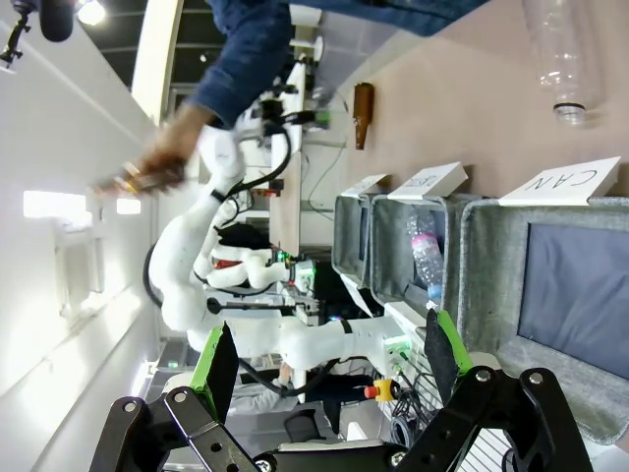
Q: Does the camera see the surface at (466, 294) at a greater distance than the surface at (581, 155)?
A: Yes.
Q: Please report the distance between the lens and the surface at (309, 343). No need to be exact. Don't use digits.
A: Thirty-four inches.
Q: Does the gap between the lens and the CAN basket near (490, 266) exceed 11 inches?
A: Yes.
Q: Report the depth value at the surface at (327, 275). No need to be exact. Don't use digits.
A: Sixty-nine inches.
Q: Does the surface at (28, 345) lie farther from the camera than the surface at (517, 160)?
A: Yes.
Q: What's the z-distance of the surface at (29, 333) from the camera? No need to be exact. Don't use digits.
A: Seventy-two inches.
